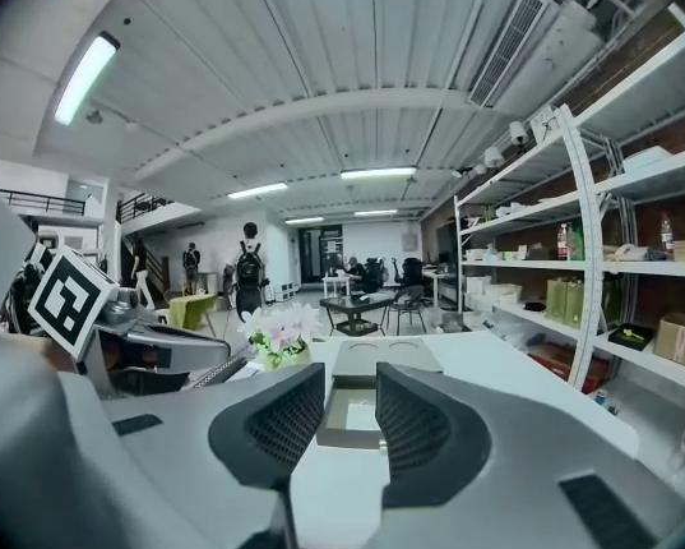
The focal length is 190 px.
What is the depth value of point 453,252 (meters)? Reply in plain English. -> Point 453,252 appears at a camera distance of 3.059 meters.
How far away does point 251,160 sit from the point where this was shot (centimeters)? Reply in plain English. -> Measured from the camera, point 251,160 is 277.2 centimeters away.
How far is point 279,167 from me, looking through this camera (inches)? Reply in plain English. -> The distance from the camera to point 279,167 is 123.9 inches.
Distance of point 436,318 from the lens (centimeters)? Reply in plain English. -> Point 436,318 is at a depth of 275.0 centimeters.
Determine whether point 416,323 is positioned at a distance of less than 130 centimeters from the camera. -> nope
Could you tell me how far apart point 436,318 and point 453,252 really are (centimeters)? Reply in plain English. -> The actual distance between point 436,318 and point 453,252 is close to 121.2 centimeters.
